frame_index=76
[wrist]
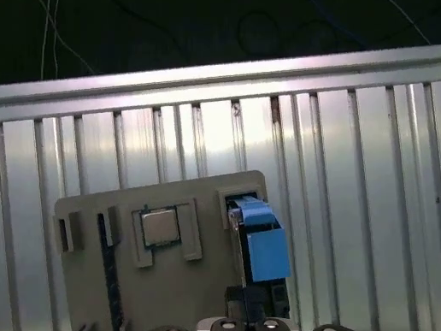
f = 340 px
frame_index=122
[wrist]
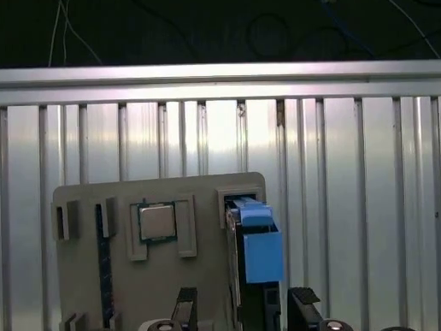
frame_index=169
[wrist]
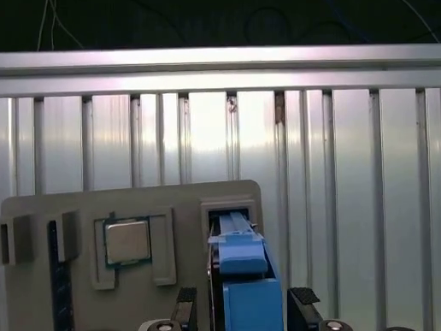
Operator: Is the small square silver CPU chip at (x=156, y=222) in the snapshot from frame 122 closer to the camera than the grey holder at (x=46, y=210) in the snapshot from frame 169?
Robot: no
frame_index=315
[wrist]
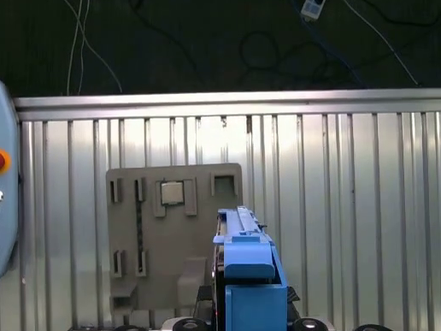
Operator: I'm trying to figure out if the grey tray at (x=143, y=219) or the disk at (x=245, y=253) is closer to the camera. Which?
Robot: the disk
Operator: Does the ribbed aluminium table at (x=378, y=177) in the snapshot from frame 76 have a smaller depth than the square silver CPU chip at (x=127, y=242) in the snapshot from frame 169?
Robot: no
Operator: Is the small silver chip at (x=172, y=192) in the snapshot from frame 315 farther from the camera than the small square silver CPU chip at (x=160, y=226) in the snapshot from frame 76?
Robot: yes
